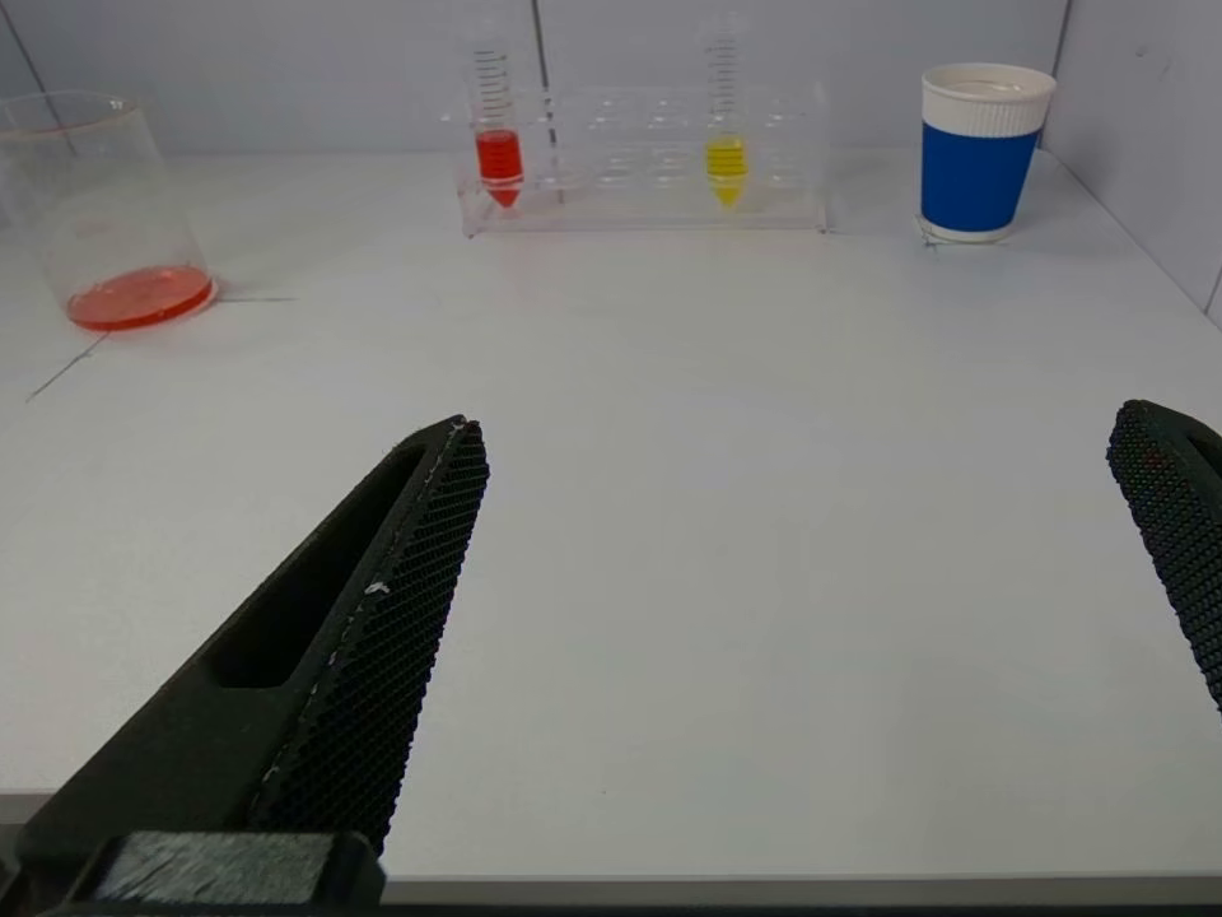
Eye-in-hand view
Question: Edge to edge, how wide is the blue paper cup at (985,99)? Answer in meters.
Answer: around 0.062 meters

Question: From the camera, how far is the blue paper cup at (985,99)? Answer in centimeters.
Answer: around 45.5 centimeters

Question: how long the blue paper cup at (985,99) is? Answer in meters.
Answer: around 0.111 meters

